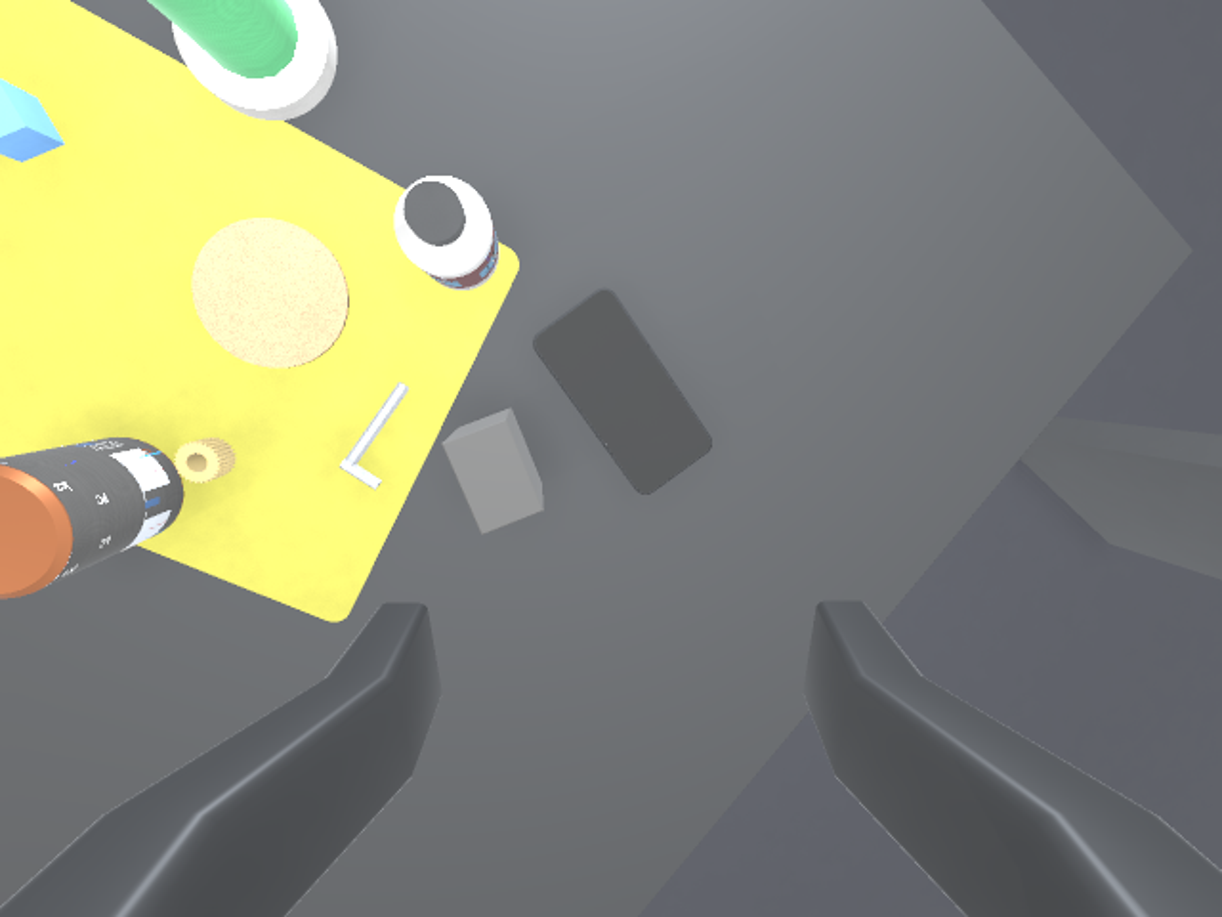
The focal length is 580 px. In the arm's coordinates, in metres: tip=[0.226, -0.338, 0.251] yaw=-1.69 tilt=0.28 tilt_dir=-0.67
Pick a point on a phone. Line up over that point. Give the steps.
Phone: at (623, 390)
Spot straight below the gripper: (554, 427)
Offset right in the picture ≈ 0.052 m
Offset up in the picture ≈ 0.026 m
Picture right, in the arm's axes = (cos(yaw), sin(yaw)) = (cos(-1.69), sin(-1.69)) = (-0.119, -0.993)
Picture up, in the arm's axes = (-sin(yaw), cos(yaw)) = (0.993, -0.119)
Move = offset right × picture right + offset up × picture up = 0.052 × (-0.119, -0.993) + 0.026 × (0.993, -0.119) = (0.020, -0.055) m
Target = tip + move = (0.226, -0.338) + (0.020, -0.055) = (0.246, -0.393) m
Distance to move = √(0.020² + (-0.055)²) = 0.059 m
Lined up before moving (within 0.02 m)? 0.059 ≥ 0.02, so no
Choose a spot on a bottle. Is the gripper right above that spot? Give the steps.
Bottle: at (447, 232)
Spot straight below the gripper: (554, 427)
Offset right in the picture ≈ -0.056 m
Offset up in the picture ≈ 0.118 m
Picture right, in the arm's axes = (cos(yaw), sin(yaw)) = (cos(-1.69), sin(-1.69)) = (-0.119, -0.993)
Picture up, in the arm's axes = (-sin(yaw), cos(yaw)) = (0.993, -0.119)
Move = offset right × picture right + offset up × picture up = -0.056 × (-0.119, -0.993) + 0.118 × (0.993, -0.119) = (0.124, 0.042) m
Target = tip + move = (0.226, -0.338) + (0.124, 0.042) = (0.350, -0.296) m
Distance to move = √(0.124² + 0.042²) = 0.131 m
Lined up (within 0.02 m)? 0.131 ≥ 0.02, so no
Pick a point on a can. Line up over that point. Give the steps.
Can: at (81, 509)
Spot straight below the gripper: (554, 427)
Offset right in the picture ≈ -0.264 m
Offset up in the picture ≈ -0.026 m
Picture right, in the arm's axes = (cos(yaw), sin(yaw)) = (cos(-1.69), sin(-1.69)) = (-0.119, -0.993)
Picture up, in the arm's axes = (-sin(yaw), cos(yaw)) = (0.993, -0.119)
Move = offset right × picture right + offset up × picture up = -0.264 × (-0.119, -0.993) + (-0.026) × (0.993, -0.119) = (0.006, 0.265) m
Target = tip + move = (0.226, -0.338) + (0.006, 0.265) = (0.232, -0.073) m
Distance to move = √(0.006² + 0.265²) = 0.265 m
Lined up before moving (within 0.02 m)? 0.265 ≥ 0.02, so no
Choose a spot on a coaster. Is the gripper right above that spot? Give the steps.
Coaster: at (270, 293)
Spot straight below the gripper: (554, 427)
Offset right in the picture ≈ -0.191 m
Offset up in the picture ≈ 0.099 m
Picture right, in the arm's axes = (cos(yaw), sin(yaw)) = (cos(-1.69), sin(-1.69)) = (-0.119, -0.993)
Picture up, in the arm's axes = (-sin(yaw), cos(yaw)) = (0.993, -0.119)
Move = offset right × picture right + offset up × picture up = -0.191 × (-0.119, -0.993) + 0.099 × (0.993, -0.119) = (0.121, 0.178) m
Target = tip + move = (0.226, -0.338) + (0.121, 0.178) = (0.347, -0.160) m
Distance to move = √(0.121² + 0.178²) = 0.215 m
Lined up (within 0.02 m)? 0.215 ≥ 0.02, so no
